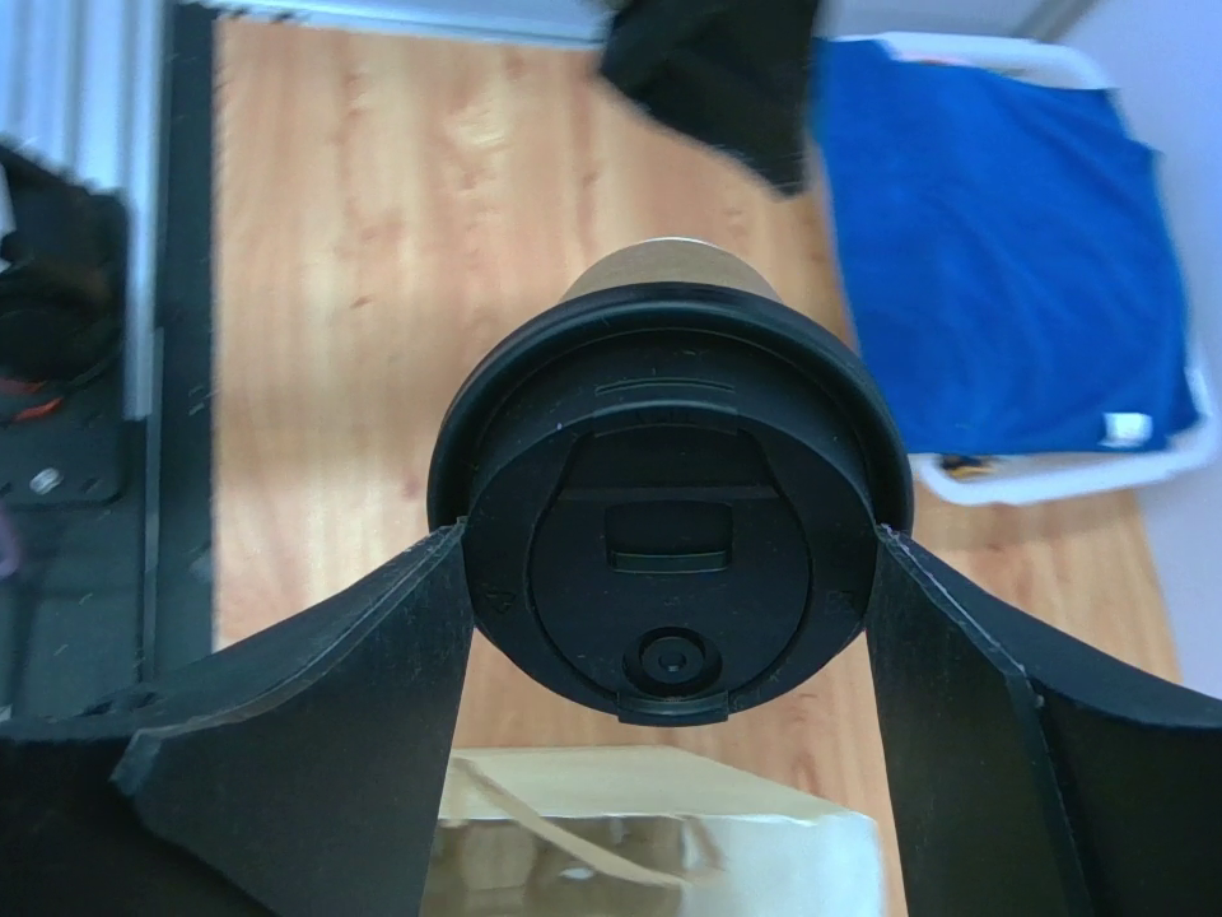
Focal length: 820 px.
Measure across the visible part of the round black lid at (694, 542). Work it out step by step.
Real size ~ 8.3 cm
Endpoints: (579, 297), (768, 699)
Size in the image = sqrt((768 - 579)**2 + (699 - 297)**2) = 444 px
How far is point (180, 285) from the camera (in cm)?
52.3
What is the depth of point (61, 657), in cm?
45.3
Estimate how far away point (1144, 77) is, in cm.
65.8
